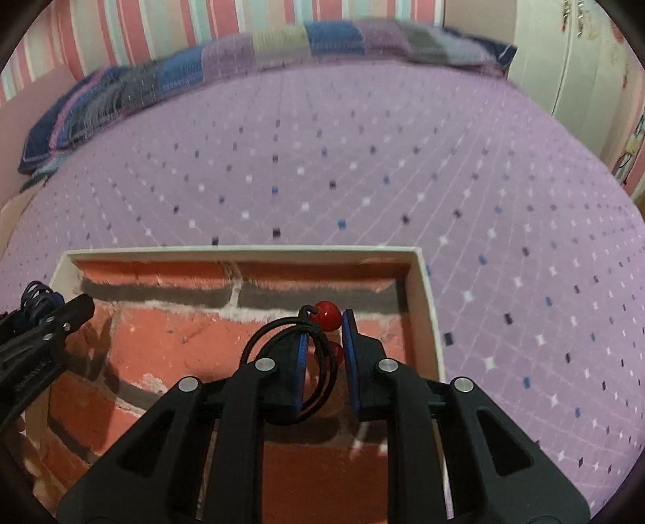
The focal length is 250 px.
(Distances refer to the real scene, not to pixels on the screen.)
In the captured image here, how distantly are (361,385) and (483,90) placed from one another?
0.78 metres

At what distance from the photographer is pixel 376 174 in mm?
228

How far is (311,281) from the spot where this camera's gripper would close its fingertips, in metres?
0.04

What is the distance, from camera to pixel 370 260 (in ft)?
0.48

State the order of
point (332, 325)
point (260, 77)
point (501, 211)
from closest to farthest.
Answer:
point (332, 325) → point (501, 211) → point (260, 77)

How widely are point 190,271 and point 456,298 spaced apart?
189mm

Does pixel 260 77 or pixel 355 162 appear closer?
pixel 355 162

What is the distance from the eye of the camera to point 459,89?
43.7 centimetres

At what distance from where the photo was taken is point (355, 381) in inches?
2.81

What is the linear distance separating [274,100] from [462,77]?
0.62 meters

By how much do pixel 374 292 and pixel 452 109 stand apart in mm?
397

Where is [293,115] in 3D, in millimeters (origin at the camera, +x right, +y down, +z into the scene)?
(-41, -206, 322)

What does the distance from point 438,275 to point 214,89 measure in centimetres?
66.9

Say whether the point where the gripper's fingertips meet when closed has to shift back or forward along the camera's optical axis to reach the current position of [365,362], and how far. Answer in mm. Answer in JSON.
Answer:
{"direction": "back", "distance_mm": 51}

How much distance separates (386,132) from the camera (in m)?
0.28

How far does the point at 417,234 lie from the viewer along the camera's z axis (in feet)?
0.61

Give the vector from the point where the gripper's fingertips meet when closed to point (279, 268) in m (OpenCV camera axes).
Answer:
(-0.028, -0.029, 0.028)

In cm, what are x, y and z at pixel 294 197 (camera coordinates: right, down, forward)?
(-2.4, -5.3, 21.5)

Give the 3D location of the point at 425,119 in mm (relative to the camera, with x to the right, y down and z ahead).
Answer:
(154, -203, 306)

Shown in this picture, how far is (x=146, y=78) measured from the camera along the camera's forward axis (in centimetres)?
50.8

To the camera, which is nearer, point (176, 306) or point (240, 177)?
point (176, 306)

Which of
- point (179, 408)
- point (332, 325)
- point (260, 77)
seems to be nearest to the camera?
point (179, 408)

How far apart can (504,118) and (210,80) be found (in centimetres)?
76.6

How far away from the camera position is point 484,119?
0.33 metres

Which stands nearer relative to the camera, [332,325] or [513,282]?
[332,325]

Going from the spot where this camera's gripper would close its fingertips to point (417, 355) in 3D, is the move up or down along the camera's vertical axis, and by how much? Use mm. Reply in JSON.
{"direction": "down", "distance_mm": 20}

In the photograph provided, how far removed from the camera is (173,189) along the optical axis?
239 mm
